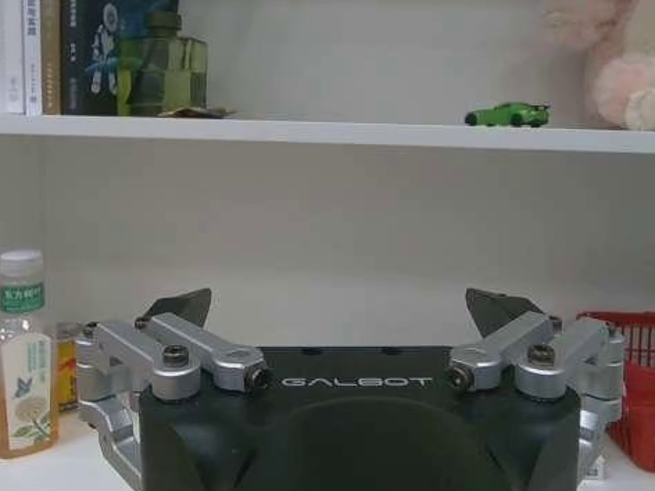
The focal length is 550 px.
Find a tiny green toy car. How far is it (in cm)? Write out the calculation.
Location: (507, 115)
Edges: (466, 114), (550, 114)
Apparent size = 550 − 466 = 84 px
True size ≈ 7.8 cm
Distance from the camera = focal length × true size / apparent size = 550 × 7.8 / 84 = 51.1 cm
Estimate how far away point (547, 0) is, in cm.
58.1
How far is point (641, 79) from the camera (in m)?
0.490
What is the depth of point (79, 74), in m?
0.546
